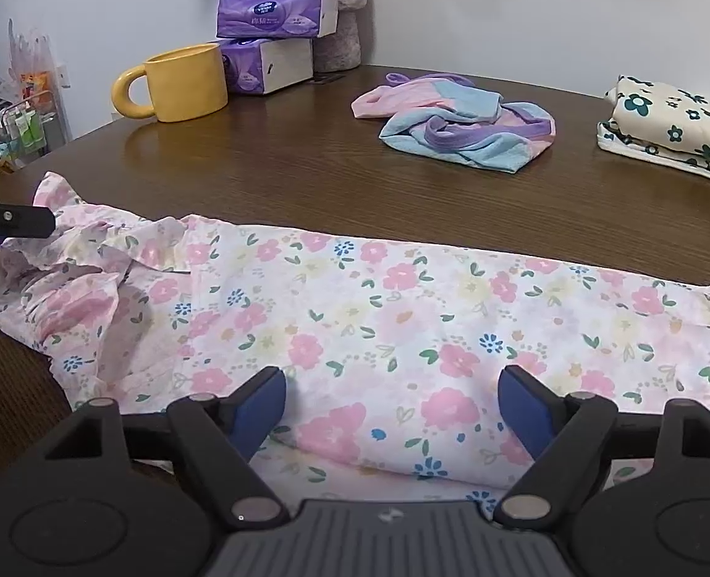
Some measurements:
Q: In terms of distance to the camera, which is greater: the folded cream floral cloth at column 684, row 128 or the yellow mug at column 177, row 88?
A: the yellow mug
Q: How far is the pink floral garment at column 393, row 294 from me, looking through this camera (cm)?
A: 20.6 cm
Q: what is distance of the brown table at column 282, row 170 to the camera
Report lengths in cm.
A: 35.0 cm
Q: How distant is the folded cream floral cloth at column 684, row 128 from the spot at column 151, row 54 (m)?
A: 1.163 m
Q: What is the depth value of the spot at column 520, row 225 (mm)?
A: 265 mm
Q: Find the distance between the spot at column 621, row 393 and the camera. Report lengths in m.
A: 0.148 m
